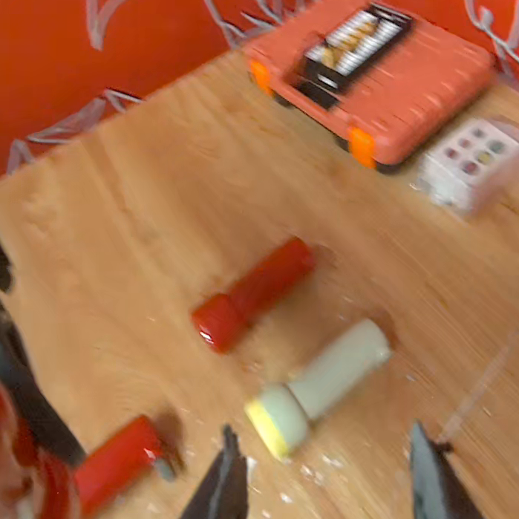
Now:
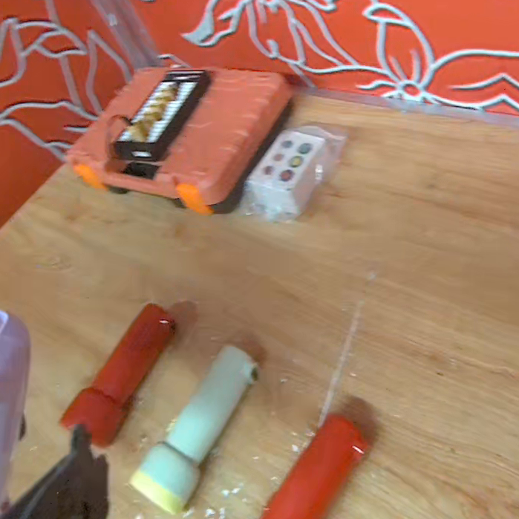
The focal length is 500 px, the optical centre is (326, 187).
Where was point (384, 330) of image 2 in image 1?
out of view
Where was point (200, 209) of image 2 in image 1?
[364, 159]
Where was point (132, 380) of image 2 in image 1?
[260, 303]
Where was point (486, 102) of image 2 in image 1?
out of view
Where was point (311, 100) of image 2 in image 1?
[507, 91]
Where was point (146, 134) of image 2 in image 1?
[336, 62]
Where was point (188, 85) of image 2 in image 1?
[391, 26]
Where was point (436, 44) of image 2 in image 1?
out of view
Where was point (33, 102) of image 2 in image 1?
out of view
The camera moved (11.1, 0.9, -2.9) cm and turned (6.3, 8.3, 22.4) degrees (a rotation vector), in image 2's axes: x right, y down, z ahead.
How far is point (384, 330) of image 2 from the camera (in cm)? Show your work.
In image 1: out of view, so can't triangulate
Depth ≈ 44.8 cm
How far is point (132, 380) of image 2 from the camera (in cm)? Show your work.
In image 1: (260, 303)
Lens distortion: small, but non-square pixels can throw off triangulation
Depth ≈ 46.4 cm
